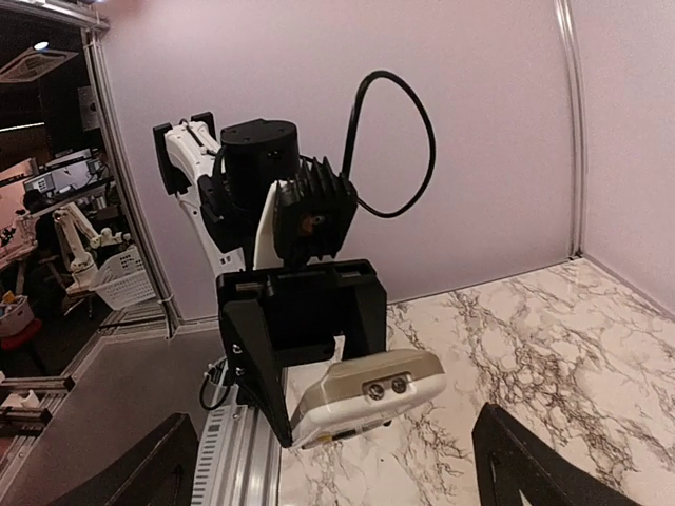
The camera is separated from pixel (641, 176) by 0.528 meters.
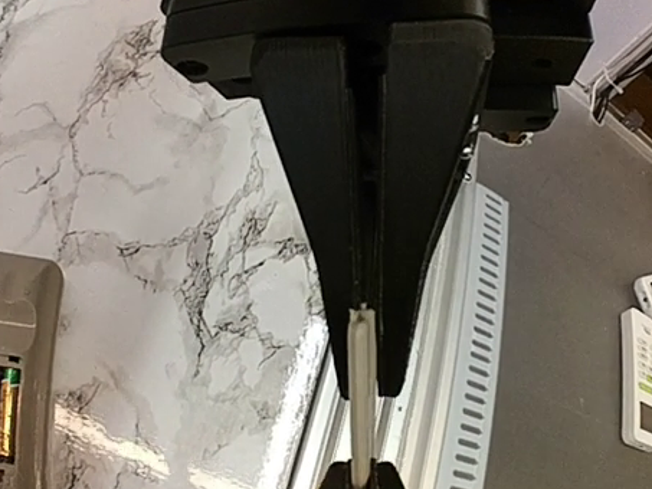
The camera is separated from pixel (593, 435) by 0.336 meters.
